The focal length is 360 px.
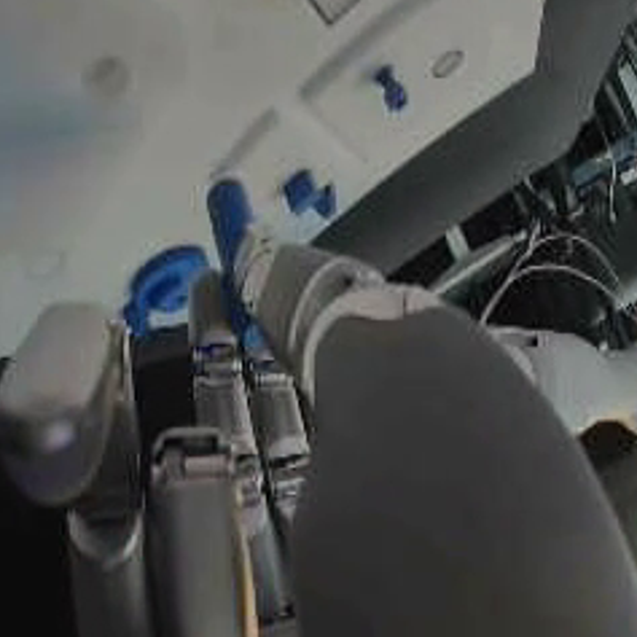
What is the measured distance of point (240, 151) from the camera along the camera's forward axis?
205mm

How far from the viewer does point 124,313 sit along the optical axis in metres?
0.267

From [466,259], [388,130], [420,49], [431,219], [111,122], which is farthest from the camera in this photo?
[466,259]

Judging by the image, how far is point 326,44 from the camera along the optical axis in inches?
6.60

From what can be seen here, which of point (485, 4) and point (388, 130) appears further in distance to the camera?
point (388, 130)

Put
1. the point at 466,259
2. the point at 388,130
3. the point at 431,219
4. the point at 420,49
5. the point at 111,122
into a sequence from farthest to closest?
the point at 466,259, the point at 431,219, the point at 388,130, the point at 420,49, the point at 111,122

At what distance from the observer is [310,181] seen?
0.796 ft

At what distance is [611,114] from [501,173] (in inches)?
55.55

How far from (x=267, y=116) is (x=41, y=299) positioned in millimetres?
160

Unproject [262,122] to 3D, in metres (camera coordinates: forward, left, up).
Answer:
(0.194, 0.032, 0.088)

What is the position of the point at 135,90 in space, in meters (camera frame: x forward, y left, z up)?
(0.132, 0.075, 0.077)

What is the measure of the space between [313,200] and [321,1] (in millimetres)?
131

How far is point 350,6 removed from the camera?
0.130m

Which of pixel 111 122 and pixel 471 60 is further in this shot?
pixel 471 60

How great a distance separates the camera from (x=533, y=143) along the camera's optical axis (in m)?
0.455

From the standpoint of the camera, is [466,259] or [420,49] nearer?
[420,49]

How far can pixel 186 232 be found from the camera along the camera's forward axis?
0.796 ft

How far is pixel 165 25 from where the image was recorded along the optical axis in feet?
0.387

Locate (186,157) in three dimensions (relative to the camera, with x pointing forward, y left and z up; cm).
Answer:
(18.5, 7.0, 7.1)

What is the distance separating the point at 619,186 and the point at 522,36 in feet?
4.771

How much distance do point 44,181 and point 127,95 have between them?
0.153 feet

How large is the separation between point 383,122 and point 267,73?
0.106 m

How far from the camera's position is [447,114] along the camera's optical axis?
0.276 metres
